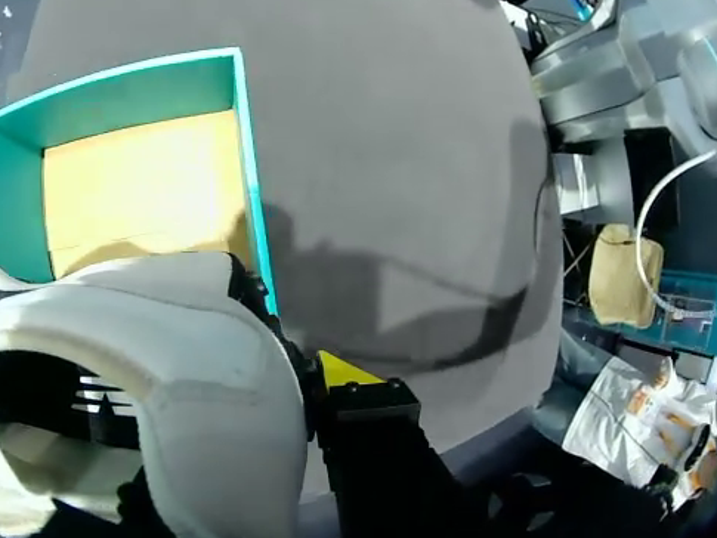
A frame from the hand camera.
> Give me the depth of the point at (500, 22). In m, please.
0.487
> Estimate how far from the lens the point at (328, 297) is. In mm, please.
407
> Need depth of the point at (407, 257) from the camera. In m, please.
0.443
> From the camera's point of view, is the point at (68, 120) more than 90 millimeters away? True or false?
true
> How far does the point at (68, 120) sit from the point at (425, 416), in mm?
670
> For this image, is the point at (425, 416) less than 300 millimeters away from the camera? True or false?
false
